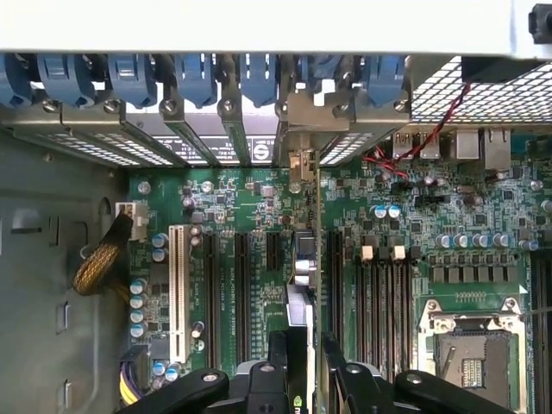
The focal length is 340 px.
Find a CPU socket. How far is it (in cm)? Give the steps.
Position in the image: (469, 361)
Endpoints: (416, 356), (525, 355)
Size in the image = √((525 − 416)² + (356 − 355)²) = 109 px
Physical size ≈ 7.7 cm
Distance from the camera = focal length × physical size / size in the image = 340 × 7.7 / 109 = 24.0 cm
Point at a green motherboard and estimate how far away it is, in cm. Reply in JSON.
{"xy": [251, 194], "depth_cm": 22.9}
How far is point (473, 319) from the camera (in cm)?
23.1
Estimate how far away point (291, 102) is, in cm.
11.9
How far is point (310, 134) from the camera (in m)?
0.128
